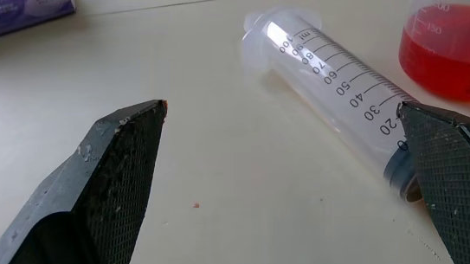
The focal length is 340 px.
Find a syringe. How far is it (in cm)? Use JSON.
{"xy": [356, 99], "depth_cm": 15.5}
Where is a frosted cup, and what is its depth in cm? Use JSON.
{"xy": [463, 50], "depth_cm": 17.4}
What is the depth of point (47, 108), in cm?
20.9
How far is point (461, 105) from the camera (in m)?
0.186
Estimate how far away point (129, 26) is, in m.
0.285
